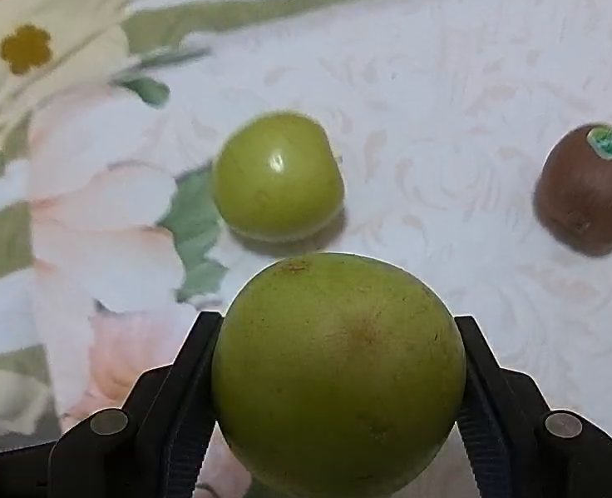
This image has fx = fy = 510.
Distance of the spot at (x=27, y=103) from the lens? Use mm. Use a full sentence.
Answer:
From the lens, the spot at (x=27, y=103) is about 508 mm away.
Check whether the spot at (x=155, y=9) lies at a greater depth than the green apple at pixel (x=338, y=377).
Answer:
yes
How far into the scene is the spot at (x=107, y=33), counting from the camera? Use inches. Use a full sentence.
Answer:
Measured from the camera, the spot at (x=107, y=33) is 21.4 in away.
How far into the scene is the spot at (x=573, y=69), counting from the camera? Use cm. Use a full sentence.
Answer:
The z-distance from the camera to the spot at (x=573, y=69) is 26.3 cm.
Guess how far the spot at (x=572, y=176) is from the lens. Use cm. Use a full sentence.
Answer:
The depth of the spot at (x=572, y=176) is 19.8 cm.
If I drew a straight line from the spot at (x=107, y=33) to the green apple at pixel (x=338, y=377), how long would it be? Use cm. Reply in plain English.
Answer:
Straight-line distance, the spot at (x=107, y=33) to the green apple at pixel (x=338, y=377): 59.1 cm.
